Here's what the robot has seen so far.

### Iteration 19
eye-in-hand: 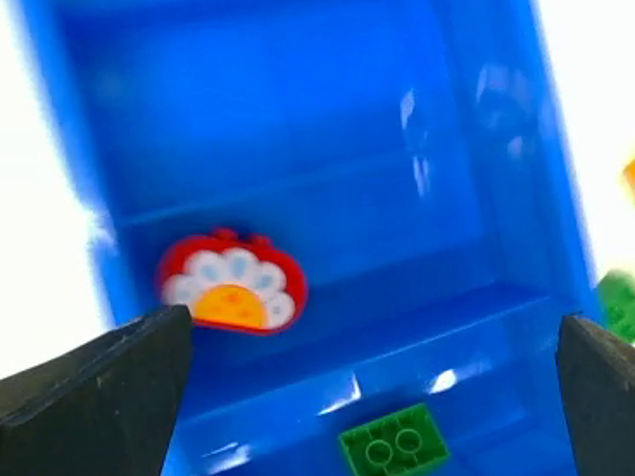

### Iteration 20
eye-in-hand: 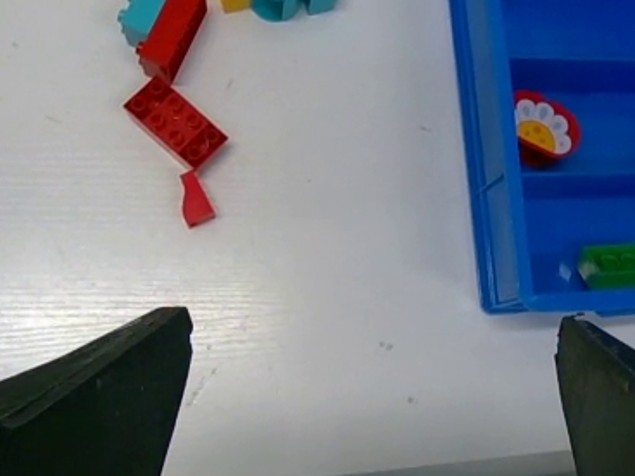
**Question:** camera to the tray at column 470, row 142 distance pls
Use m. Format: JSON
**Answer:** {"estimate_m": 0.487}

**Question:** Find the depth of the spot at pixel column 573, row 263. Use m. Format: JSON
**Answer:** {"estimate_m": 0.484}

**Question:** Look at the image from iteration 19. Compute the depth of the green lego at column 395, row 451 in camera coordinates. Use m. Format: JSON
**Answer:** {"estimate_m": 0.334}

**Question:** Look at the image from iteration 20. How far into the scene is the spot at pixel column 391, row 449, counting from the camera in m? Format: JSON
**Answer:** {"estimate_m": 0.452}

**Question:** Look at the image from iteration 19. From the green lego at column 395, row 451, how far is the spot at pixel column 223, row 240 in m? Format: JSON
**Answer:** {"estimate_m": 0.136}

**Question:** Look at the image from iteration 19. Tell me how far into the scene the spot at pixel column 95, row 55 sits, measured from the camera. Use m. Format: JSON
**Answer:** {"estimate_m": 0.314}

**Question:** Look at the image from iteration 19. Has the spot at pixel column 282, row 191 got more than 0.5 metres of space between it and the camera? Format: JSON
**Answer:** {"estimate": false}

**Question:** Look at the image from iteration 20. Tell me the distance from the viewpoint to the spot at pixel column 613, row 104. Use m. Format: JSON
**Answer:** {"estimate_m": 0.511}

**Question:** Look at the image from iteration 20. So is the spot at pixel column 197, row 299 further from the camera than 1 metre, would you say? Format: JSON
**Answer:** {"estimate": false}

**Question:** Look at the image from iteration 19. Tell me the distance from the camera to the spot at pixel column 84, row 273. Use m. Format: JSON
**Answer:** {"estimate_m": 0.322}

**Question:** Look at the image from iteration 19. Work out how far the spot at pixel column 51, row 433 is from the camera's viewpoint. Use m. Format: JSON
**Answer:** {"estimate_m": 0.096}

